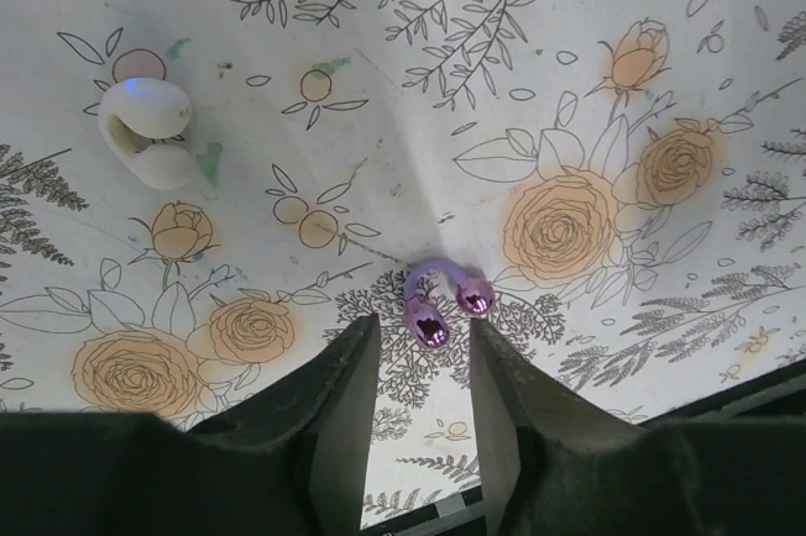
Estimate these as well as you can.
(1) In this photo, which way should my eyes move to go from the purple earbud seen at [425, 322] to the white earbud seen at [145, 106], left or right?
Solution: Left.
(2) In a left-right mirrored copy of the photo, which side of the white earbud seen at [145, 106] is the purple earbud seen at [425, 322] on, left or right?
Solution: Left.
